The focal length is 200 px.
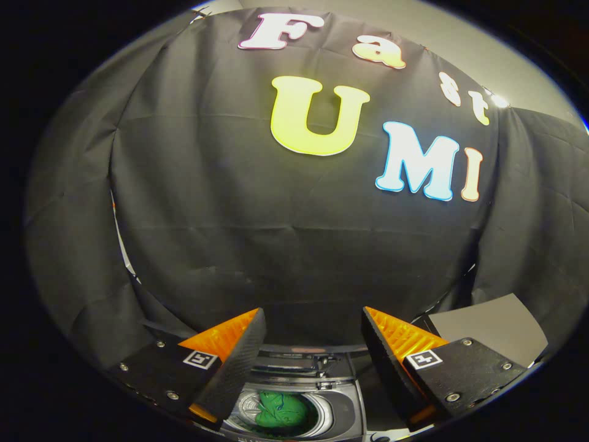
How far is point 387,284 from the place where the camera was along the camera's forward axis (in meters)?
0.80

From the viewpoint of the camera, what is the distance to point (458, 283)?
872 mm

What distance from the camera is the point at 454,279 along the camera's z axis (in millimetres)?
848

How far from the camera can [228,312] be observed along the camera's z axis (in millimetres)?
702

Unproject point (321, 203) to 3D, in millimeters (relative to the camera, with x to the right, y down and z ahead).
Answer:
(90, -67, 664)

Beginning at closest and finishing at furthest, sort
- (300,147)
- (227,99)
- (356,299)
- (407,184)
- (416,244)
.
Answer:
(227,99) → (300,147) → (407,184) → (416,244) → (356,299)

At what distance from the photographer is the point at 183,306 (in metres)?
0.62

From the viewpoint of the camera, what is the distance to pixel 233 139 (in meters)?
0.52

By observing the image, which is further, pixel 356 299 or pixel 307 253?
pixel 356 299

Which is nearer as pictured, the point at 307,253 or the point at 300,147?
the point at 300,147

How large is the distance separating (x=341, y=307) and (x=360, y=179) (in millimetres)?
635

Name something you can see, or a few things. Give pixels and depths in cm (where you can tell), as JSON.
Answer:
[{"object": "grey flat panel", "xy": [491, 331]}, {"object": "washing machine", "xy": [344, 411]}, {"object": "black cloth wall", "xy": [300, 246], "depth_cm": 69.9}]

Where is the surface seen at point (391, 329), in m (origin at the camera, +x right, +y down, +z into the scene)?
(0.059, 0.078, 0.097)

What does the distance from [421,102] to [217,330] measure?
92.2cm

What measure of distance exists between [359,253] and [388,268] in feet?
0.58

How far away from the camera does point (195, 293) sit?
0.62 metres

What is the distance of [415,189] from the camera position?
65.5 cm

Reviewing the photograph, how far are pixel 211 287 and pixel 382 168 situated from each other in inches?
30.67
